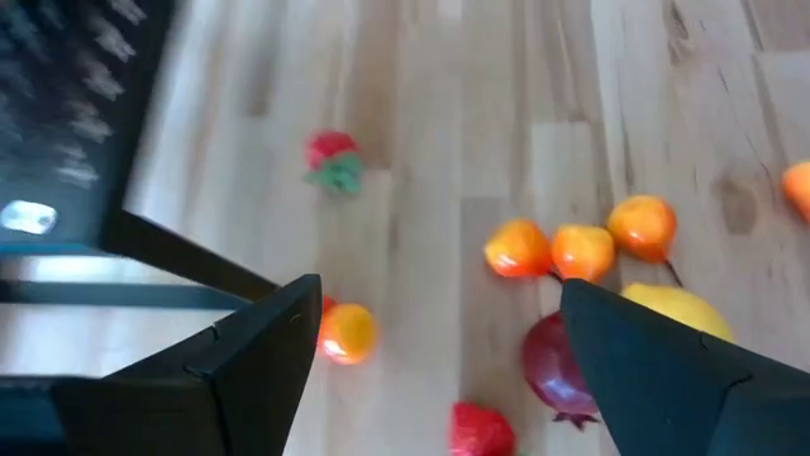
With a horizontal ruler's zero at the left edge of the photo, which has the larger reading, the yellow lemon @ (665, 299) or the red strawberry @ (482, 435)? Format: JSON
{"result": "the yellow lemon"}

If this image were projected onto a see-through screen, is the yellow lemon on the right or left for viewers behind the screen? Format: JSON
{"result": "left"}

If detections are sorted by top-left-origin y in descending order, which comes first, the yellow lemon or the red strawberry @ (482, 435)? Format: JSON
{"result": "the red strawberry"}

